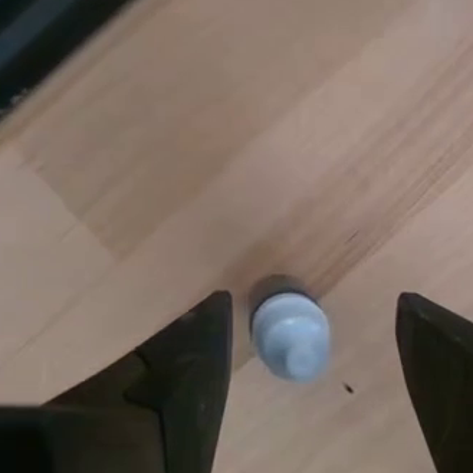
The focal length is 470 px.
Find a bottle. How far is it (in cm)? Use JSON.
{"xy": [289, 322], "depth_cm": 10.6}
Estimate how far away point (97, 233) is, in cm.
12.2
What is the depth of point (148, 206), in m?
0.122
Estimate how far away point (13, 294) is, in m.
0.123
